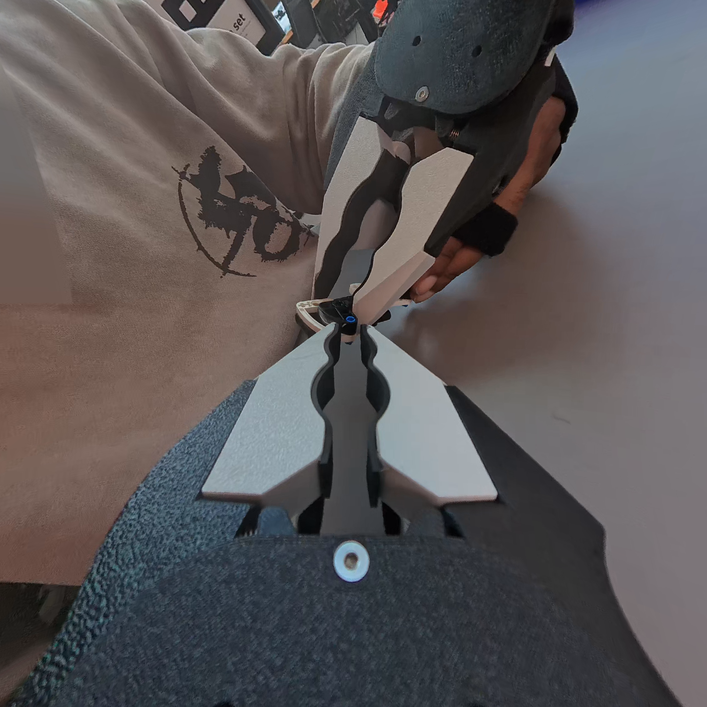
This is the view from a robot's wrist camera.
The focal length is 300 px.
Prompt: Depth of pixel (274, 269) from the viewer?
(A) 166.9 centimetres (B) 52.2 centimetres (C) 29.2 centimetres (D) 93.3 centimetres
Response: C

Prompt: Depth of the grey table located at (574, 344) from the viewer?
(A) 13.4 centimetres (B) 26.5 centimetres
Response: A

Prompt: Depth of the blue pin located at (349, 319) from the viewer?
(A) 30.7 centimetres (B) 15.8 centimetres
Response: B

Prompt: Depth of pixel (557, 521) from the viewer?
(A) 21.6 centimetres (B) 5.9 centimetres (C) 11.3 centimetres (D) 3.1 centimetres
Response: B

